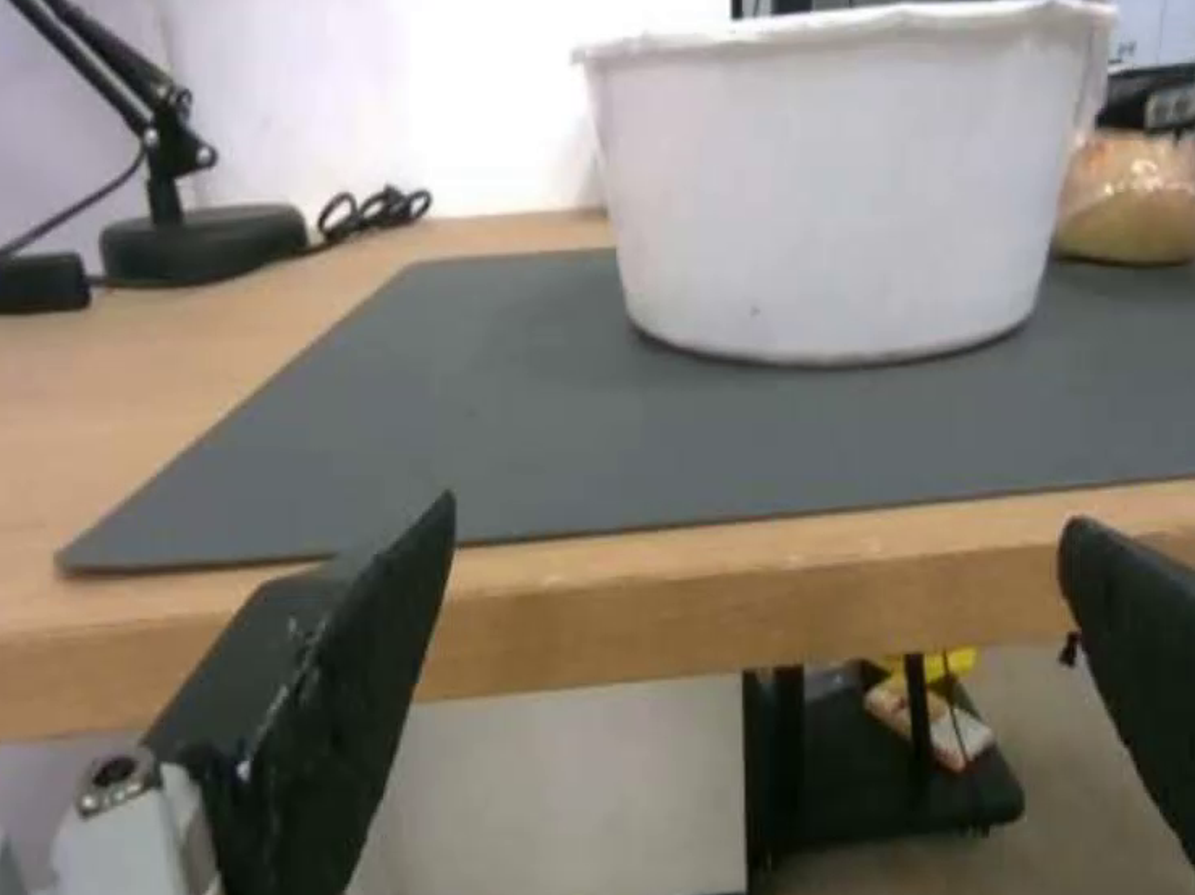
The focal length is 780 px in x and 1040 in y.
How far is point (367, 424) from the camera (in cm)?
29.9
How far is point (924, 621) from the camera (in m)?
0.224
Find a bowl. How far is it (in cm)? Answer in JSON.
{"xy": [840, 170], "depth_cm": 28.2}
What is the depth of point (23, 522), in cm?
24.9
